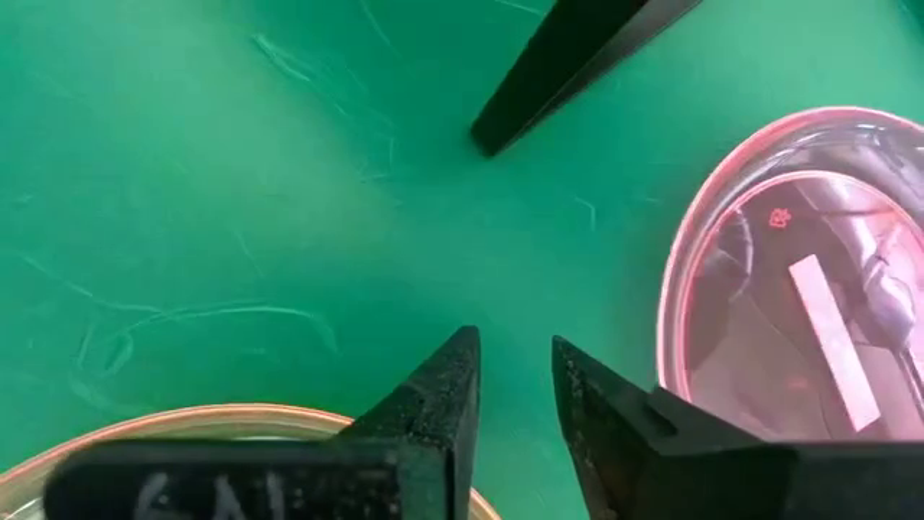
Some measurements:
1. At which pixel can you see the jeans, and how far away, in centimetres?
not found
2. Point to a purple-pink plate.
(809, 291)
